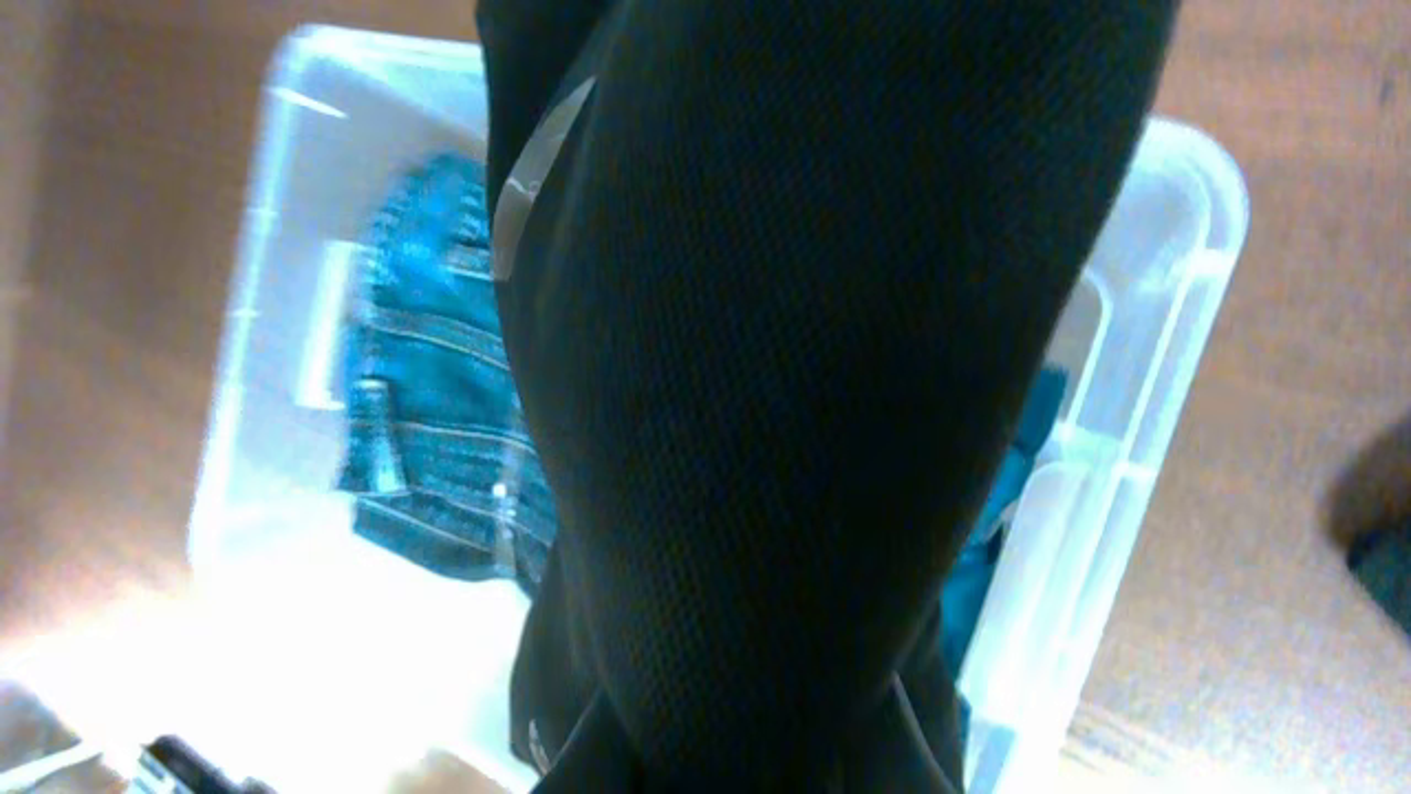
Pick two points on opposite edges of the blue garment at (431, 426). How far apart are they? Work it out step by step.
Physical span ≈ 18.9 cm
Endpoints: (385, 205), (464, 578)
Span in pixels = √((464 − 385)² + (578 − 205)²) = 381 px
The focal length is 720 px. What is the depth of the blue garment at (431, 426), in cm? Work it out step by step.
Distance = focal length × physical span ÷ span in pixels = 720 × 18.9 ÷ 381 = 35.7 cm
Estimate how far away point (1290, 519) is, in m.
0.281
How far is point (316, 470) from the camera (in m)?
0.396
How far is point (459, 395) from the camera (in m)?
0.335
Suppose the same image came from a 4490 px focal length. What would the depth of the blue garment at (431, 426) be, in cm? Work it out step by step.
Distance = focal length × physical span ÷ span in pixels = 4490 × 18.9 ÷ 381 = 222.7 cm
